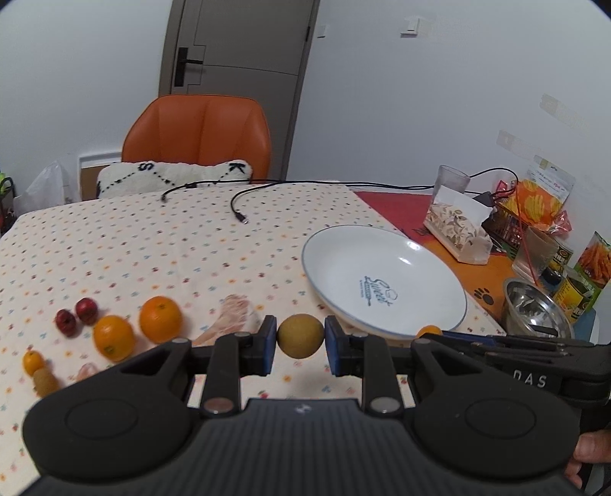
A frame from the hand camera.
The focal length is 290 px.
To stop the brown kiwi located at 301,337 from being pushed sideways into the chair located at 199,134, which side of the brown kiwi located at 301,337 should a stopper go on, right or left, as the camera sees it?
left

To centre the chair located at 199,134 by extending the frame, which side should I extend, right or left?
left

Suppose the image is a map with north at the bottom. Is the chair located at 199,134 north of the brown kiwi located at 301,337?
no

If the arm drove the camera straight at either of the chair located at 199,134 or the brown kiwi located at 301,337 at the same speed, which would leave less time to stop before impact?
the brown kiwi

